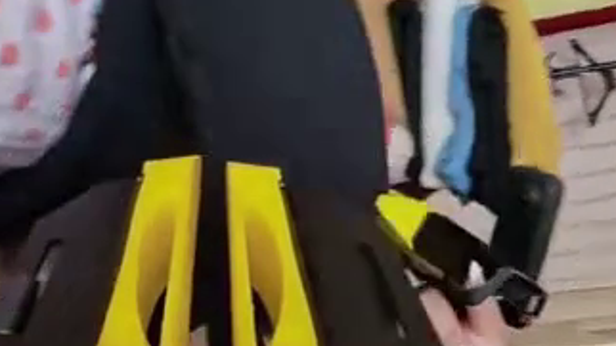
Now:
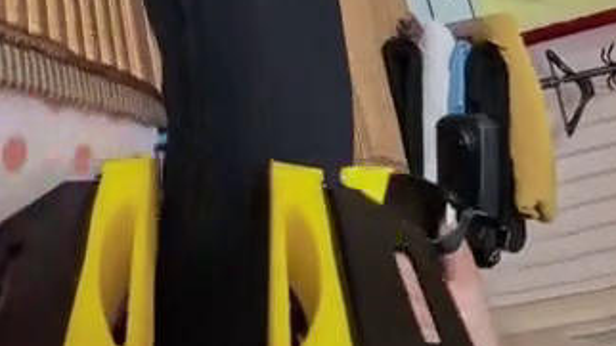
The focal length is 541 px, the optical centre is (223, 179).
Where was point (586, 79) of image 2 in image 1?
[609, 70]
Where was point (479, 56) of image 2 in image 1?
[480, 19]
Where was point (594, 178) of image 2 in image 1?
[613, 173]
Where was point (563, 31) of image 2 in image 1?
[588, 21]
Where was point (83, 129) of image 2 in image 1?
out of view
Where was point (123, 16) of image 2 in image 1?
out of view
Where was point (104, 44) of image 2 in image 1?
out of view
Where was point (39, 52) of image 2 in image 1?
out of view
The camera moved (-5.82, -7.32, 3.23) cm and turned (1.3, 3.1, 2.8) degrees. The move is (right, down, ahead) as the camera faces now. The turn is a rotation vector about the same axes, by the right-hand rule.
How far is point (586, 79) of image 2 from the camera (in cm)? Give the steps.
In image 1: (609, 70)
Lens distortion: too large to triangulate
Depth ≈ 226.3 cm
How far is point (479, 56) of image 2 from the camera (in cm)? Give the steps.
In image 1: (480, 19)
Lens distortion: too large to triangulate
Depth ≈ 91.0 cm
